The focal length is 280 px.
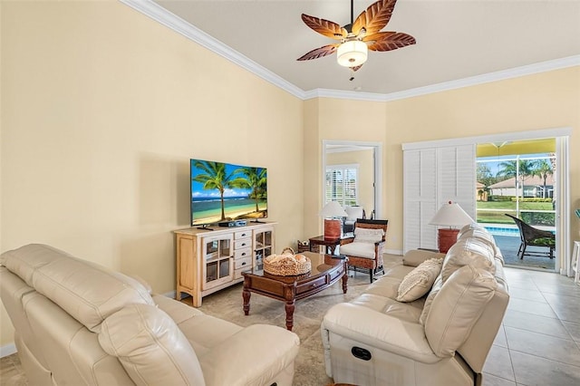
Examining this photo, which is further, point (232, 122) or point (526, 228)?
point (526, 228)

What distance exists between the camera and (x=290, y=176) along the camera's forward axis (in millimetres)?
5383

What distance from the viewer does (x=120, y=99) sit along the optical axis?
9.33ft

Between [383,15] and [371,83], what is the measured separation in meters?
2.95

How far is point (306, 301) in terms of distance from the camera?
328cm

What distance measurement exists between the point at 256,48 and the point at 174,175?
215 centimetres

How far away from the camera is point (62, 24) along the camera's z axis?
245cm

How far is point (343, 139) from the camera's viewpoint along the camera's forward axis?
18.3ft

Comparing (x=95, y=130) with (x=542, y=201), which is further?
(x=542, y=201)

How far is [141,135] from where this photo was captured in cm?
302

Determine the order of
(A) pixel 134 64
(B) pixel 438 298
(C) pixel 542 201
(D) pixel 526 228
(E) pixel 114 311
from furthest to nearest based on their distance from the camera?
(C) pixel 542 201 > (D) pixel 526 228 > (A) pixel 134 64 > (B) pixel 438 298 > (E) pixel 114 311

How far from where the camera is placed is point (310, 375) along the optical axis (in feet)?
6.42

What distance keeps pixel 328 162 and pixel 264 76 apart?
17.8ft

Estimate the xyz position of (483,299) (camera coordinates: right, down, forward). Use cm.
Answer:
(91, 50, 131)

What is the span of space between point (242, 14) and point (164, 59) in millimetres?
1040

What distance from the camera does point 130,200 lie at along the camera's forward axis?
2.93 meters

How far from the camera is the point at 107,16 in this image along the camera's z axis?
2.75 meters

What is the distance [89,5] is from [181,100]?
3.80 feet

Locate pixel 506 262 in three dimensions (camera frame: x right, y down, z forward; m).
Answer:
(4.04, 1.30, 5.20)

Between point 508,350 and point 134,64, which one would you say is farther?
point 134,64

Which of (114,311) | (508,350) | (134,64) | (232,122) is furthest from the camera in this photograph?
(232,122)

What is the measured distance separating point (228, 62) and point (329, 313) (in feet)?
12.2

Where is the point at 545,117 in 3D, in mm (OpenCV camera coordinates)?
(4093, -1214, 4461)
